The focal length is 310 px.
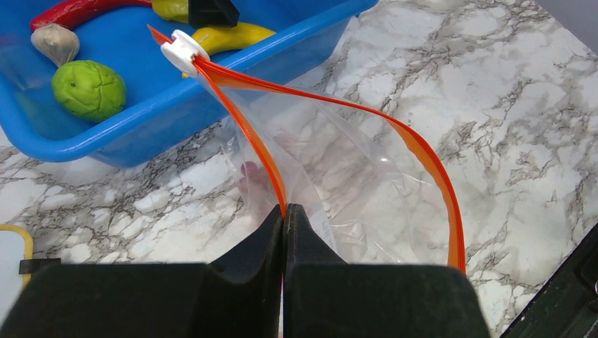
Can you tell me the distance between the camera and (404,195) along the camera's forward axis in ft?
1.292

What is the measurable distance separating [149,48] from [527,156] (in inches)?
21.89

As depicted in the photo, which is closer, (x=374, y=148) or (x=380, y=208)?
(x=380, y=208)

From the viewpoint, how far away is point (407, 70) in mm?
463

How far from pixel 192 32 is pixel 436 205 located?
1.350 ft

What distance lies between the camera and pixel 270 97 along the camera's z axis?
0.417 m

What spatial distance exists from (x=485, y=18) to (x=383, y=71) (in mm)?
236

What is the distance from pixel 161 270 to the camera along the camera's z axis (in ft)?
0.109

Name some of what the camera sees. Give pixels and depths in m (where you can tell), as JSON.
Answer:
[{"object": "zip-top bag", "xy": [338, 169], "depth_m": 0.395}, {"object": "zipper", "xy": [423, 151]}]

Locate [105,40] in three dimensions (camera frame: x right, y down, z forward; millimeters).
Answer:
(-269, -182, 414)

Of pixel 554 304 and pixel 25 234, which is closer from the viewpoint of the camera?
pixel 25 234

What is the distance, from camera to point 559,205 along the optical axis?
41.6 centimetres

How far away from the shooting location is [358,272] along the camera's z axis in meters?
0.033

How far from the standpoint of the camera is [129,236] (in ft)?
1.106

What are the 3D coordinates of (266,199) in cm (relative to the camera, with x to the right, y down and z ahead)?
(-4.3, 3.2, 36.9)

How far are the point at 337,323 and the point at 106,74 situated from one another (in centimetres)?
39.5

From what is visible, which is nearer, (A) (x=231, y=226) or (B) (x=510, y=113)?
(A) (x=231, y=226)

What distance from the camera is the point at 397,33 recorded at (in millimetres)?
485
